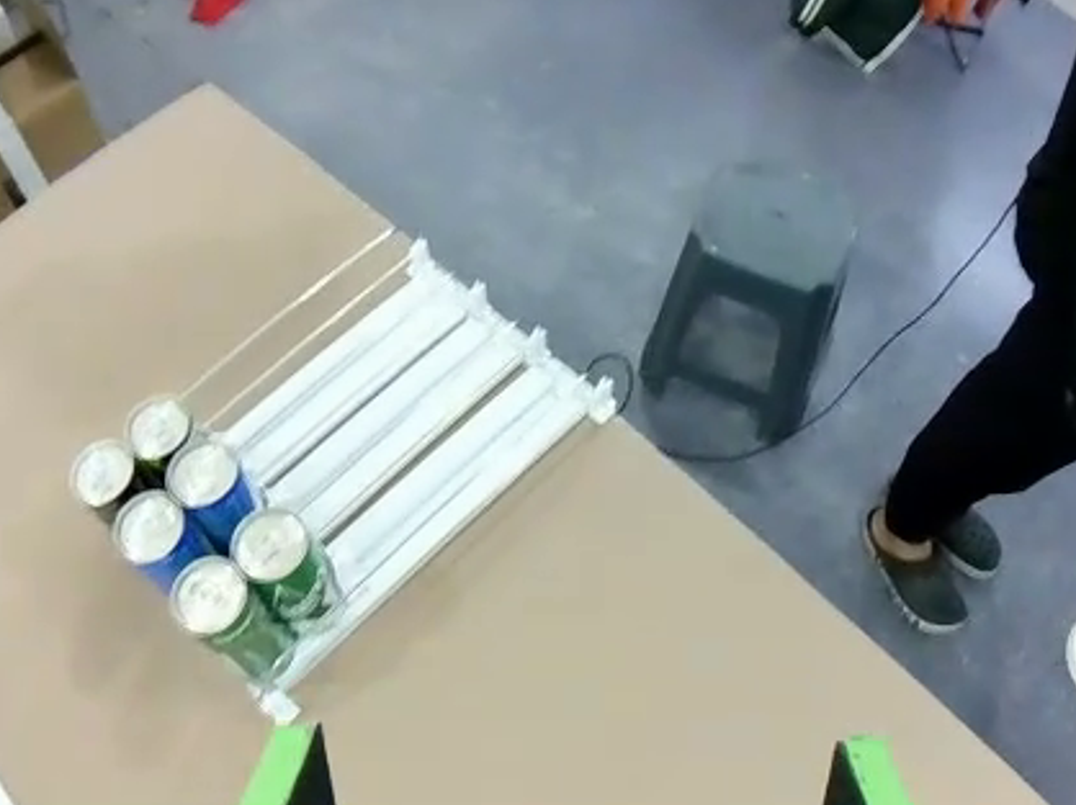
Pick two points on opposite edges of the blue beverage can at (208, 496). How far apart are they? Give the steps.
True size ≈ 4.6 cm
Edge pixels: (189, 513), (240, 469)
Size in the image = sqrt((240 - 189)^2 + (513 - 469)^2) = 67 px
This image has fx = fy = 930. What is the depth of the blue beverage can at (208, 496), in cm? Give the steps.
Depth = focal length * true size / size in the image = 930 * 4.6 / 67 = 63.9 cm
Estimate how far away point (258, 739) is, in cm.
66.3
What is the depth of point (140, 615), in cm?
70.3
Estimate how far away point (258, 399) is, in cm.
78.8
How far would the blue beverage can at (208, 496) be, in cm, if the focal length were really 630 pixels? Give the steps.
Depth = focal length * true size / size in the image = 630 * 4.6 / 67 = 43.3 cm
